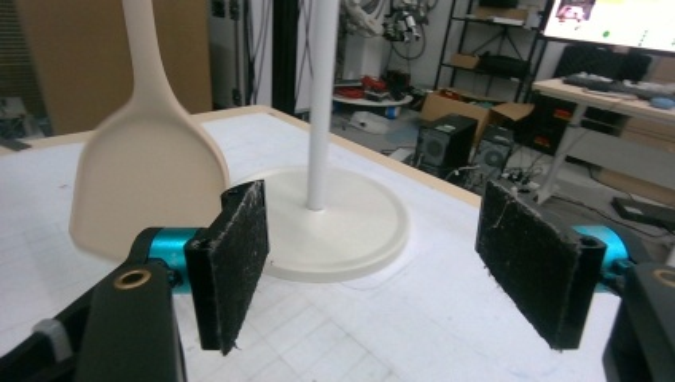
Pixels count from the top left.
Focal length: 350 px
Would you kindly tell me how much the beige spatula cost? I'm sorry, but the photo can't show how much the spatula cost.
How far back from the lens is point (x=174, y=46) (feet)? Around 5.5 feet.
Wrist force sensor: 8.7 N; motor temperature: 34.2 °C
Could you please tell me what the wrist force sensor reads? The wrist force sensor reads 8.7 N.
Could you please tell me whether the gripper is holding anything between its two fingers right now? No, it isn't.
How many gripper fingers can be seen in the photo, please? Two gripper fingers can be seen.
